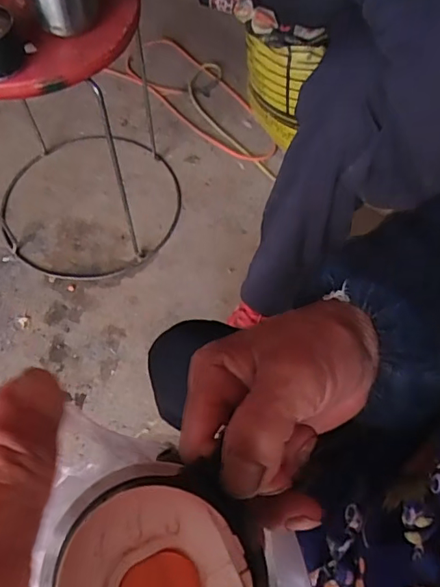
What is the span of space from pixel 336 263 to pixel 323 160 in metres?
0.501

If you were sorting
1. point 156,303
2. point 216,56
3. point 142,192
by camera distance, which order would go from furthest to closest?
1. point 216,56
2. point 142,192
3. point 156,303

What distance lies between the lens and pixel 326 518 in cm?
35.6

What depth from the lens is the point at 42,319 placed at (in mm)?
938

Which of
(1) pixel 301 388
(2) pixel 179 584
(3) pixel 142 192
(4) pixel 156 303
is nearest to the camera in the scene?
(2) pixel 179 584

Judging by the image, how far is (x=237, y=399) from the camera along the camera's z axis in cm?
21.2

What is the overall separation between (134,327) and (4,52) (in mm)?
494

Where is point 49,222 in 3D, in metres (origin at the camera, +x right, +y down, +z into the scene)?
(-0.358, -0.148, 1.042)

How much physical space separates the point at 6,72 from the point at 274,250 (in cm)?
45.4

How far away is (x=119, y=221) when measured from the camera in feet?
3.388

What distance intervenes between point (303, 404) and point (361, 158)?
52.7cm

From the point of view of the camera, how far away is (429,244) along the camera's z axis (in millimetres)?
255

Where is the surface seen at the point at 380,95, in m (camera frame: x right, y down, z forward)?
(0.189, -0.235, 0.618)

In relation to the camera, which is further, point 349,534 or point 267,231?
point 267,231

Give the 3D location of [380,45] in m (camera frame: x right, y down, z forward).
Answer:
(0.177, -0.275, 0.580)

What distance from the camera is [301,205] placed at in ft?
2.506

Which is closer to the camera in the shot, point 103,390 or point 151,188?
point 103,390

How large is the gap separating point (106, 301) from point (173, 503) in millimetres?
834

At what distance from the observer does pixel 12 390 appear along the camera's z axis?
4.26 inches

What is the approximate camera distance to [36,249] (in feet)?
3.337

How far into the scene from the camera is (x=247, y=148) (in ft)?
3.743

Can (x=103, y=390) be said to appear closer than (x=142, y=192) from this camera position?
Yes

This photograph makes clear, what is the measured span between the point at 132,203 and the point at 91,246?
0.123m
